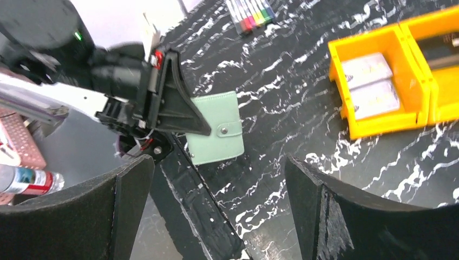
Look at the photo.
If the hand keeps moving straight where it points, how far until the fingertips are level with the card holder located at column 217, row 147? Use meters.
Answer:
Close to 0.128 m.
